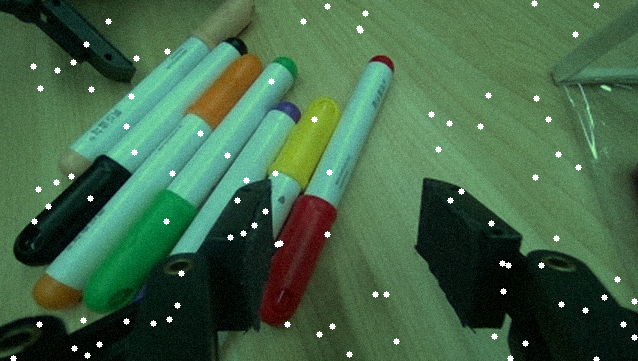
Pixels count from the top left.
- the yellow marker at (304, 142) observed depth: 13.9 centimetres
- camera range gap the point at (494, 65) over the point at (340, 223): 4.4 centimetres
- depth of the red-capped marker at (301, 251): 11.6 centimetres
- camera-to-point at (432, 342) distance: 11.7 centimetres
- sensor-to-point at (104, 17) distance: 20.0 centimetres
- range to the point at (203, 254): 6.9 centimetres
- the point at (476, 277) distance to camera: 7.0 centimetres
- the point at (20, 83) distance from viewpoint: 17.3 centimetres
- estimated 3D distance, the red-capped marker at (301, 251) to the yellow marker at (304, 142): 4.8 centimetres
